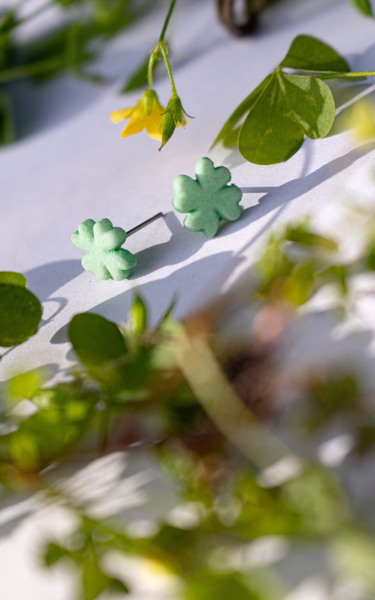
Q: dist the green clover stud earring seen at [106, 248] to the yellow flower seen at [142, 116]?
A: roughly 2.0 centimeters
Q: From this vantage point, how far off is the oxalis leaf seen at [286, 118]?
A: 11.1 centimeters.
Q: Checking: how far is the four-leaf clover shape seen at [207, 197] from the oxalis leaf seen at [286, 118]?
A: The distance is about 1.6 centimeters.
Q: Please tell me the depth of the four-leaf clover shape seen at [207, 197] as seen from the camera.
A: Looks like 10.8 centimeters.
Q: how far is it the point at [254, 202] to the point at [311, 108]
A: About 1.5 centimeters.
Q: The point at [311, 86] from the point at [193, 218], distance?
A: Estimated: 2.5 centimeters.
